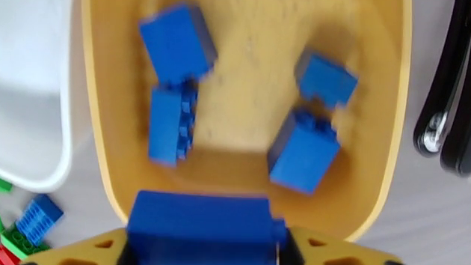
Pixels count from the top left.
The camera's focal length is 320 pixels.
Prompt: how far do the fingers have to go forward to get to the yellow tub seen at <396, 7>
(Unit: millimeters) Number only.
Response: 76

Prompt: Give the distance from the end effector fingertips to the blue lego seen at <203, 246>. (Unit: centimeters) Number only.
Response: 1.6

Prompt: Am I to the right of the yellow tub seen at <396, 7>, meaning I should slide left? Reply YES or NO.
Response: NO

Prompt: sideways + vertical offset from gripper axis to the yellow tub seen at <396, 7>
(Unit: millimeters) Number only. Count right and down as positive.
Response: 86, -59

